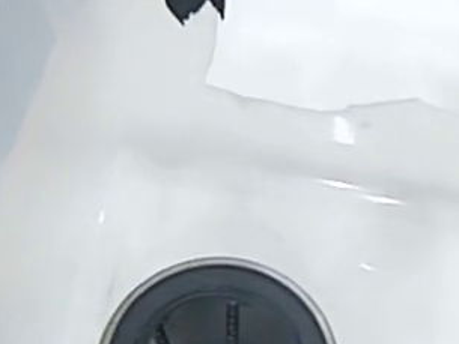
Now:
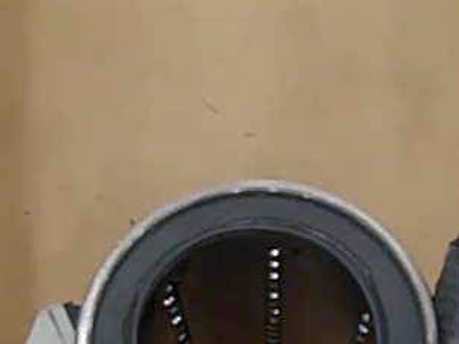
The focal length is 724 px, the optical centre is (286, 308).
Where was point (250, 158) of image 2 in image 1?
out of view
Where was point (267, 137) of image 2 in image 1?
out of view
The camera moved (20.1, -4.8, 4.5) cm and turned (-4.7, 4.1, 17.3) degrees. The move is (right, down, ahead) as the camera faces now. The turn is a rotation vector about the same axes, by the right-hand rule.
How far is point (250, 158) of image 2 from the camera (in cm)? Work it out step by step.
In image 1: out of view, so can't triangulate
Depth ≈ 20.6 cm
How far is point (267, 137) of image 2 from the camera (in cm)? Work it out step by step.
In image 1: out of view, so can't triangulate
Depth ≈ 20.8 cm
